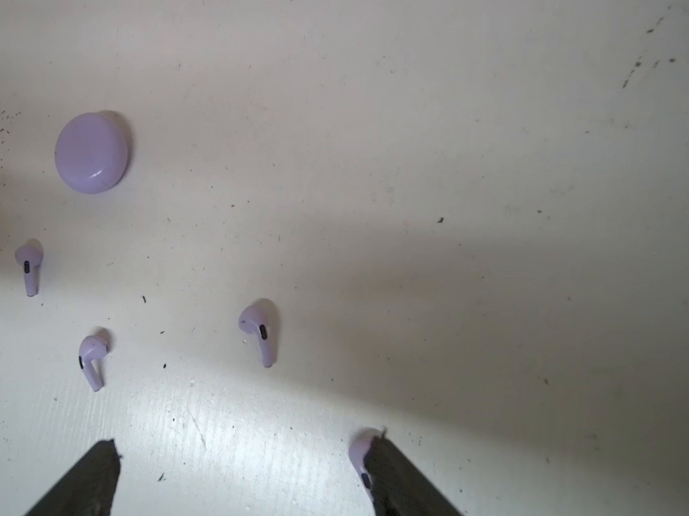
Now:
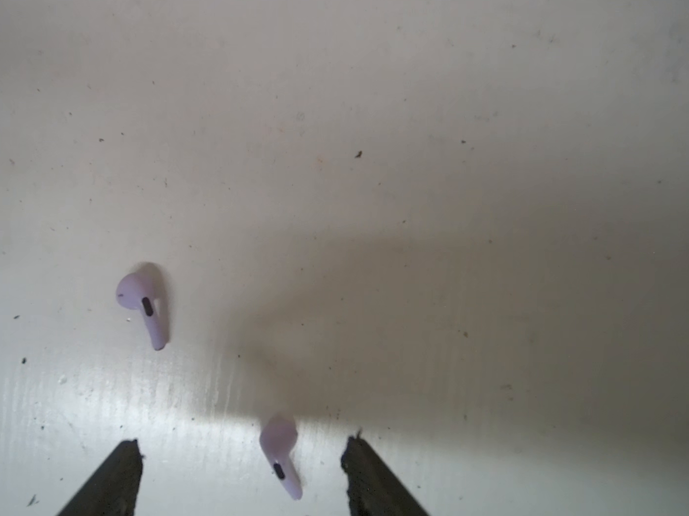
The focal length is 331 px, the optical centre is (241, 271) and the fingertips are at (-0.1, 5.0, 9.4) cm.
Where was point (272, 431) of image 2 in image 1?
[359, 447]
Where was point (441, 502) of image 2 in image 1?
out of view
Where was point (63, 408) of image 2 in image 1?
[189, 406]
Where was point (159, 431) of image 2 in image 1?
[263, 435]
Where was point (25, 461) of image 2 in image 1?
[158, 445]
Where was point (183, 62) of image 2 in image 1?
[297, 150]
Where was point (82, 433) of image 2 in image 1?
[202, 428]
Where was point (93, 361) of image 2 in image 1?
[215, 371]
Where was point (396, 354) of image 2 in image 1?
[475, 392]
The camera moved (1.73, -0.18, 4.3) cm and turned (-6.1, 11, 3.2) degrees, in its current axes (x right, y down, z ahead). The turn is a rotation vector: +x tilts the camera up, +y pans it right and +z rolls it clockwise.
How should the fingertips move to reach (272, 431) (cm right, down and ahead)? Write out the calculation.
In image 1: (359, 447)
Lens distortion: small
Without the rotation = (359, 447) rotated by (6.1, -11, -3.2) degrees = (295, 392)
Shift in y = 392 − 431 = -39 px
Pixels from centre = 392 − 271 = 121 px
Depth = (focal length × move down − pixels from centre × move ahead) ÷ shift = (331 × (-0.18) − 121 × 4.3) ÷ (-39) = (-59.58 − 520.3) ÷ (-39) = -579.88 ÷ (-39) = 14.9 cm
Right of the camera ≈ 1.4 cm
Down from the camera ≈ 6.8 cm
From the fingertips = (right, down, depth) − fingertips = (1.4, 6.8, 14.9) − (-0.1, 5.0, 9.4) = (1.5, 1.8, 5.5) cm
Between the fingers? no
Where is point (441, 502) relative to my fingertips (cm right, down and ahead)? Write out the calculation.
In image 1: out of view, so can't triangulate
Estimated depth ≈ 14.3 cm
Right of the camera ≈ 8.6 cm
Down from the camera ≈ 9.4 cm
From the fingertips = (right, down, depth) − fingertips = (8.6, 9.4, 14.3) − (-0.1, 5.0, 9.4) = (8.7, 4.4, 4.9) cm
Between the fingers? no
